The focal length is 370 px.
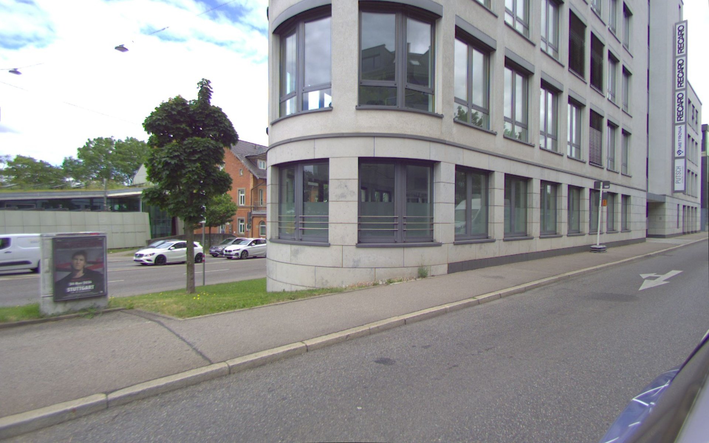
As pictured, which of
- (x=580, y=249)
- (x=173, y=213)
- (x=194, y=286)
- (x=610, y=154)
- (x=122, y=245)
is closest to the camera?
(x=173, y=213)

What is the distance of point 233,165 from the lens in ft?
143

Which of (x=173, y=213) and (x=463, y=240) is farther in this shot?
(x=173, y=213)

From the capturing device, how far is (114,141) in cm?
6027

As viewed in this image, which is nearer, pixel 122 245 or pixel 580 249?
pixel 580 249

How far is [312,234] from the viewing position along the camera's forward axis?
917cm

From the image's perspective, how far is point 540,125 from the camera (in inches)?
511

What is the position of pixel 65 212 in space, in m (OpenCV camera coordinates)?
(-22.56, -0.34, 29.14)

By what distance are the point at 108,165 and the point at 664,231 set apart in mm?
66551

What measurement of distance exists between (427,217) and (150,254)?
18.4 meters

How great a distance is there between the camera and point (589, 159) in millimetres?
16322

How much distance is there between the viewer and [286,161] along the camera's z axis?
9.62m

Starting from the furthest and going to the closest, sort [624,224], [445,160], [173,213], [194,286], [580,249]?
[624,224] > [580,249] > [194,286] > [173,213] > [445,160]

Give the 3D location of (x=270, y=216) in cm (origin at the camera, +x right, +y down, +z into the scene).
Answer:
(-220, -3, 1015)

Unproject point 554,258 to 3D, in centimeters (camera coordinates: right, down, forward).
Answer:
(696, 137, 1250)

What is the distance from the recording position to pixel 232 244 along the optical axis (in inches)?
1103

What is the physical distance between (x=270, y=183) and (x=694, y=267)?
13.2 m

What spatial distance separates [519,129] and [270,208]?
917 centimetres

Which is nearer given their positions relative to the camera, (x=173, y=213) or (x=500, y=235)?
(x=500, y=235)

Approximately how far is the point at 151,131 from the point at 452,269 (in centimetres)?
981

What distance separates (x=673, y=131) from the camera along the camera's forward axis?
29.2 m

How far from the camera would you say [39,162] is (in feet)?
192

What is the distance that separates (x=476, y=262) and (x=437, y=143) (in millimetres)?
3434
